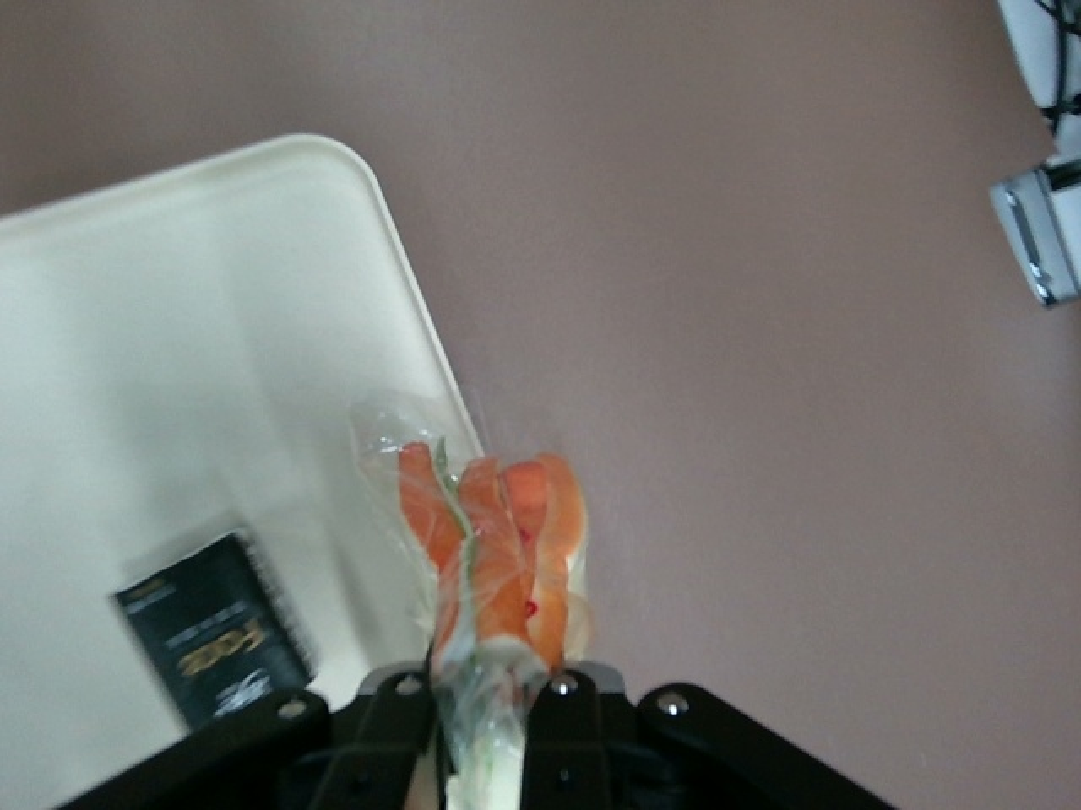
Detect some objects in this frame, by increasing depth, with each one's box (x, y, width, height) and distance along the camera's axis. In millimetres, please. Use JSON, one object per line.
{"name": "black packet", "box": [113, 532, 201, 199], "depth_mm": 267}
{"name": "white tray", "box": [0, 135, 476, 673], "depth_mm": 295}

